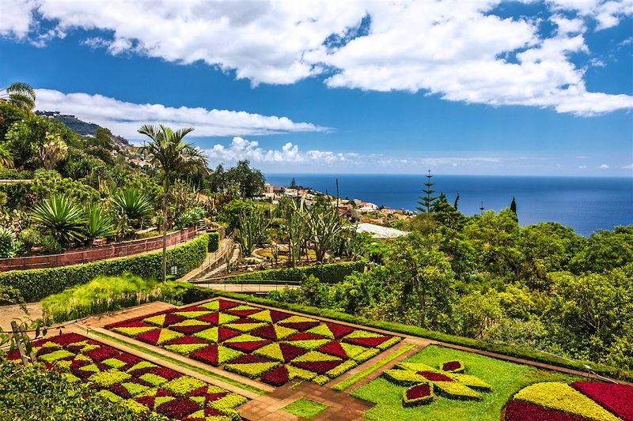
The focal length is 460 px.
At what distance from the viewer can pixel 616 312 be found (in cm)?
1591

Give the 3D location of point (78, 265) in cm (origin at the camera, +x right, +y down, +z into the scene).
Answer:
(-1159, 270, 2247)

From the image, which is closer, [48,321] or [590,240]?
[48,321]

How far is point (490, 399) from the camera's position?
11.9 meters

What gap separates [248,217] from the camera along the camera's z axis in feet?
128

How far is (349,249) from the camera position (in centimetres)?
3756

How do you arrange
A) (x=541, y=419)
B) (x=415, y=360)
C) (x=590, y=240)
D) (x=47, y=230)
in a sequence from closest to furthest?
(x=541, y=419) → (x=415, y=360) → (x=47, y=230) → (x=590, y=240)

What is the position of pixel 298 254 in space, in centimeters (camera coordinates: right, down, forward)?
(-127, 317, 3300)

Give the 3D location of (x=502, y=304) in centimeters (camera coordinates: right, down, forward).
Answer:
(846, 427, 2092)

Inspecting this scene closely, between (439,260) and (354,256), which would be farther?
(354,256)

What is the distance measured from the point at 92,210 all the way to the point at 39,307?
6.46 metres

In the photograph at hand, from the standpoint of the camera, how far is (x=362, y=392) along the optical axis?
12.3 meters

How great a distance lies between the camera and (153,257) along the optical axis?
25844mm

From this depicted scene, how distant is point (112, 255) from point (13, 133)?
4638 centimetres

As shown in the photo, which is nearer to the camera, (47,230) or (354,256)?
(47,230)

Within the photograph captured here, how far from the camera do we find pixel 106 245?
26.6 meters

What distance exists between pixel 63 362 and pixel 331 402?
801cm

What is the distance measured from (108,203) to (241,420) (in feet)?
82.3

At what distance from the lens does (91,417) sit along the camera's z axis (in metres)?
6.29

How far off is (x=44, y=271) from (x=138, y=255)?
4.77 metres

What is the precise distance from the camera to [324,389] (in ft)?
40.9

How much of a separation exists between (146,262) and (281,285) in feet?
27.3

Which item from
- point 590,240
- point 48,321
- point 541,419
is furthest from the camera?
point 590,240
